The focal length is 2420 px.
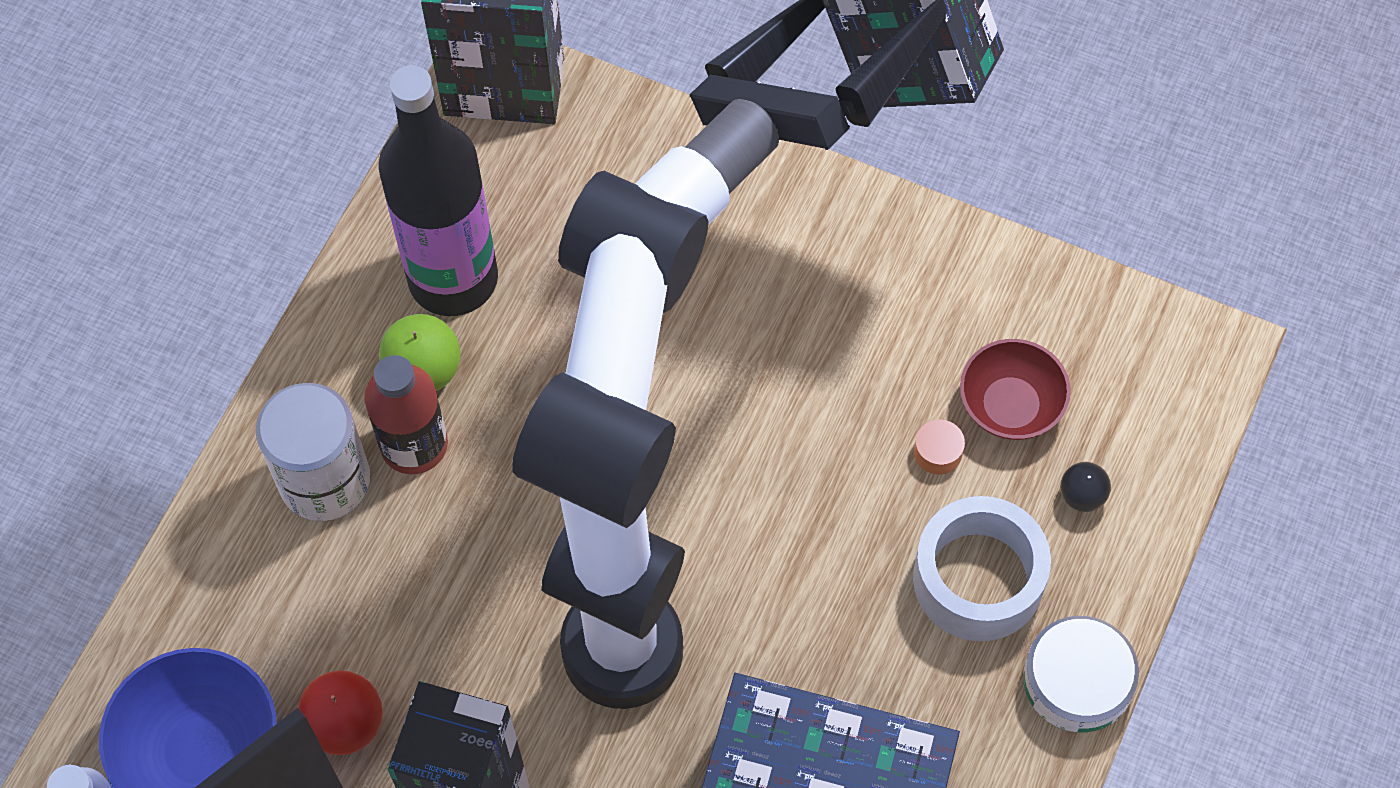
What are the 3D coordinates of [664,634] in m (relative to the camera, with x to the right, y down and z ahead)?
(-0.027, 0.184, 1.850)

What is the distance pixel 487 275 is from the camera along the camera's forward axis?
1980 millimetres

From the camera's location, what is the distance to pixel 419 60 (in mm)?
3169

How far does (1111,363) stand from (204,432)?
1351 mm

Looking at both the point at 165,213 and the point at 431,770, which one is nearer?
the point at 431,770

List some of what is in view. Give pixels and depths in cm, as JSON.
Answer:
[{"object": "ball", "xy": [1085, 486], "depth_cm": 189.5}, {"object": "bowl", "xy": [1015, 389], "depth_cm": 196.8}]

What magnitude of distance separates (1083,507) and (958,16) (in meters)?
0.41

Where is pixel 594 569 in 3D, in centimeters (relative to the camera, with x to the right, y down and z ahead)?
(-7.1, 11.9, 163.7)

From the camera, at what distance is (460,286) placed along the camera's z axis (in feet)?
6.43

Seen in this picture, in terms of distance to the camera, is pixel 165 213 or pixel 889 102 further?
pixel 165 213

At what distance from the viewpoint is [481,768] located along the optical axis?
1.63 metres

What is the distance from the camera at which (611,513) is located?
1.49 m

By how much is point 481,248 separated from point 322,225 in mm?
1176

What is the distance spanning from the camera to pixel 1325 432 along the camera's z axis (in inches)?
115.58

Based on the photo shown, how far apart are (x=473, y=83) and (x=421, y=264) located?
0.630 feet

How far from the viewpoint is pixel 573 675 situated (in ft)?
6.04

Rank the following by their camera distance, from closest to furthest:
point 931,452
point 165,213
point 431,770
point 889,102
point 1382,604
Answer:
point 431,770
point 889,102
point 931,452
point 1382,604
point 165,213

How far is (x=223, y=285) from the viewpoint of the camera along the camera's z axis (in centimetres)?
303.2
